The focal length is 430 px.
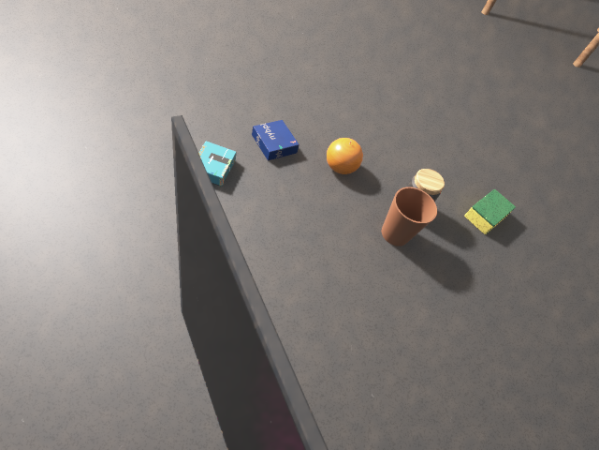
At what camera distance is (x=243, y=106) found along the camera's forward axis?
104.2 centimetres

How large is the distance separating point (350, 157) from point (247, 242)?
29.4 cm

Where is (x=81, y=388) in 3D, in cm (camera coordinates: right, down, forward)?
(-31.9, 24.0, 62.5)

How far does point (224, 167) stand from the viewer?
34.69 inches

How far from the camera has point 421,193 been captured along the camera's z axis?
2.806ft

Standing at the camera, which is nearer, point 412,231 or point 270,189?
point 412,231

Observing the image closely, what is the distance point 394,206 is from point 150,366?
1.682 ft

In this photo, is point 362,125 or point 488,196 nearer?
point 488,196

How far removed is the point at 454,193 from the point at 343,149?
0.306m

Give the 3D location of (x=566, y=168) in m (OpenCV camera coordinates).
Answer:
(0.733, -0.155, 1.167)

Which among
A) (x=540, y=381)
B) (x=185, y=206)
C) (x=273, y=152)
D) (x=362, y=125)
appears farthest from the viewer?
(x=362, y=125)

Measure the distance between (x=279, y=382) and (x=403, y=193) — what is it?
687 mm

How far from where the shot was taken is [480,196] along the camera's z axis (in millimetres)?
1033

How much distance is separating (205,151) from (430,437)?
0.676m

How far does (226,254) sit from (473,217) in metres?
0.830

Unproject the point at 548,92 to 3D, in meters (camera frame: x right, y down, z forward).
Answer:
(0.807, -0.428, 1.377)

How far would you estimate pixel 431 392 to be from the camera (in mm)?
731

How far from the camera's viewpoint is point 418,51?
1.356 metres

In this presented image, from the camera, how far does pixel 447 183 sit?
3.398ft

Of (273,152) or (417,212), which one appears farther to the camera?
(273,152)

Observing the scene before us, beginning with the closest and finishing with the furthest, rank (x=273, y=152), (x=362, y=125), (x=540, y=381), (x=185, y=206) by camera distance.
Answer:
1. (x=185, y=206)
2. (x=540, y=381)
3. (x=273, y=152)
4. (x=362, y=125)

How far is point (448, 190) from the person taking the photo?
102.1cm

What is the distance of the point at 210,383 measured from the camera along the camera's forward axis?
0.496m
